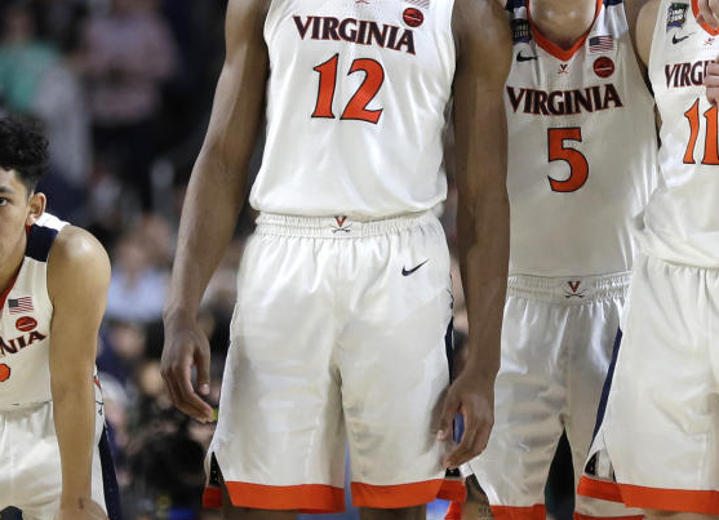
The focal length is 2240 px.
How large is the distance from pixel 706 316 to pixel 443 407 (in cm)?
70

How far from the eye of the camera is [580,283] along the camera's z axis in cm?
597

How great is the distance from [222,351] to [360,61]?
20.8ft

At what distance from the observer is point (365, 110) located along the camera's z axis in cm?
559

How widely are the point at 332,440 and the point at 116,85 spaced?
10297mm

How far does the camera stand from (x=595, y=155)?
6.00 m

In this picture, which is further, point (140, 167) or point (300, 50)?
point (140, 167)

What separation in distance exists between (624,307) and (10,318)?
1594 mm

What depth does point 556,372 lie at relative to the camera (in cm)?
591

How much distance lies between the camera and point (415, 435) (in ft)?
18.0

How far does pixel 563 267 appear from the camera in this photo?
5.96 meters

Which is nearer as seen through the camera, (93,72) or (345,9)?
(345,9)

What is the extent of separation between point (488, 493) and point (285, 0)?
1.37 m

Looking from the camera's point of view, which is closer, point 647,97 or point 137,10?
point 647,97

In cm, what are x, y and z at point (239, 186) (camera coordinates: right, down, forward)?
(-31, -19, 580)

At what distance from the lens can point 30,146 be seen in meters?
5.69

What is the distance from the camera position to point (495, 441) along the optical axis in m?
5.84

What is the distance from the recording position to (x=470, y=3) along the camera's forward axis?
5.73 meters

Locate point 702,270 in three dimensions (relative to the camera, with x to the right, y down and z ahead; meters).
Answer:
(0.86, 0.03, 5.60)

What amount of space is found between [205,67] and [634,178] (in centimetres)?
1027

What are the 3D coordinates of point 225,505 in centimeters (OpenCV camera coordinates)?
(-33, 61, 557)
